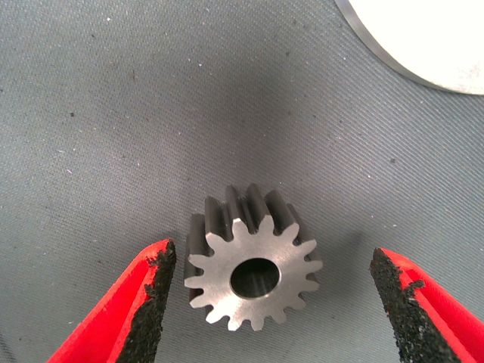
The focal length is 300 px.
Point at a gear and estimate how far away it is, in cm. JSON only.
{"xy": [259, 247], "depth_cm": 8.2}
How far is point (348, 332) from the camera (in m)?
0.15
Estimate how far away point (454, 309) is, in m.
0.07
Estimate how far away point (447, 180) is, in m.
0.12
